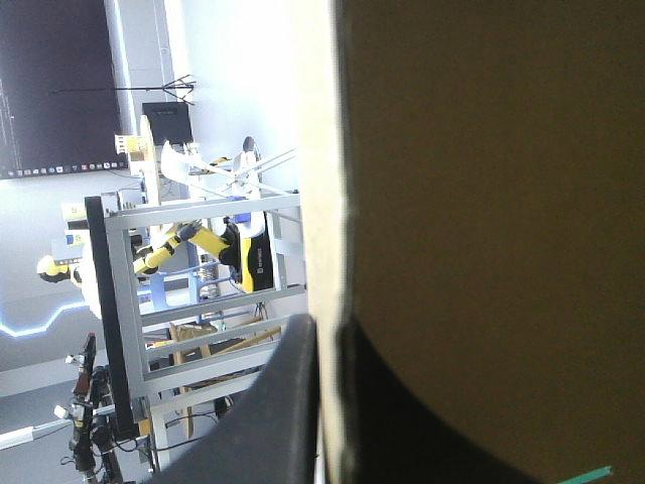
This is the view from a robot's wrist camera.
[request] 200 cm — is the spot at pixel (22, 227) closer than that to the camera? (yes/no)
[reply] no
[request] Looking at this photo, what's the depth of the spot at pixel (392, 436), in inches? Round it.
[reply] 3 in
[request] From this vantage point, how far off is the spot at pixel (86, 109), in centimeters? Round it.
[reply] 412 cm
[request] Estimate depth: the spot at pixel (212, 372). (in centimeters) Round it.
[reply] 175 cm
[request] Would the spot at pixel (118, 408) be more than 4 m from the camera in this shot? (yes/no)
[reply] no
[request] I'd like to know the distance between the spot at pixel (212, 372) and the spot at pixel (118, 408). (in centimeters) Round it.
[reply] 31 cm
